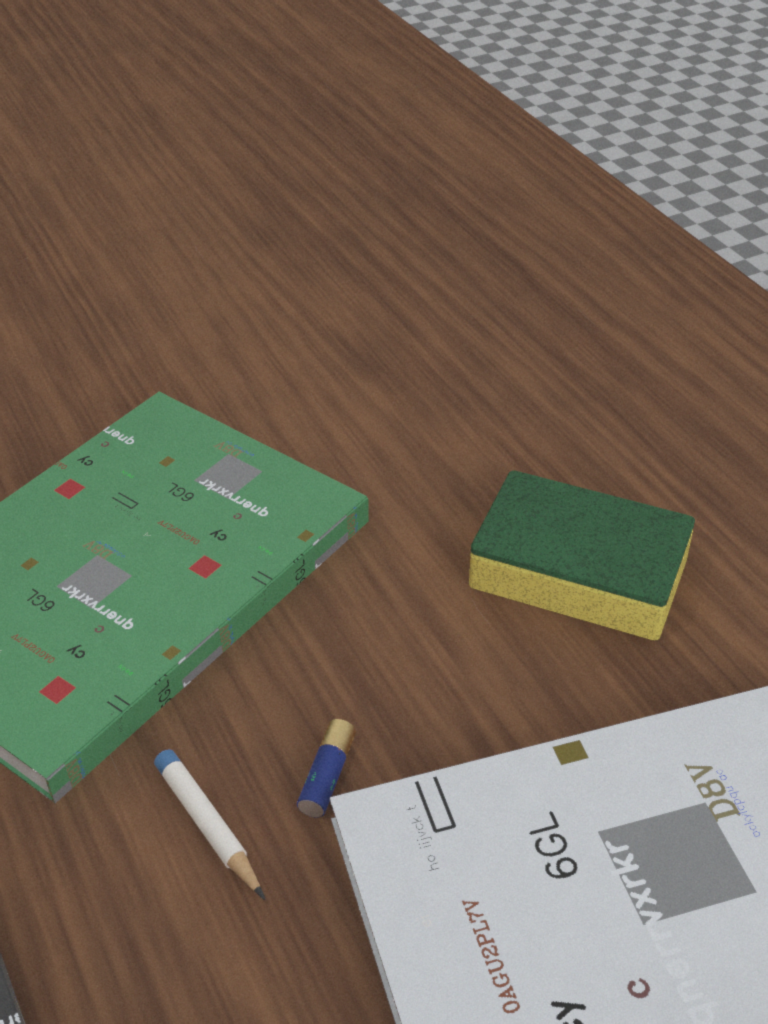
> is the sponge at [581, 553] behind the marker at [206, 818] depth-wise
yes
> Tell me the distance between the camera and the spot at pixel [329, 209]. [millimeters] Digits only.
1044
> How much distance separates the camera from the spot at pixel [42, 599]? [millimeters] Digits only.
702
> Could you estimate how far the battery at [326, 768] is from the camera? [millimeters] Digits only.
626
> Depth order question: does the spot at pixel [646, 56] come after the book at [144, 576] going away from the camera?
yes
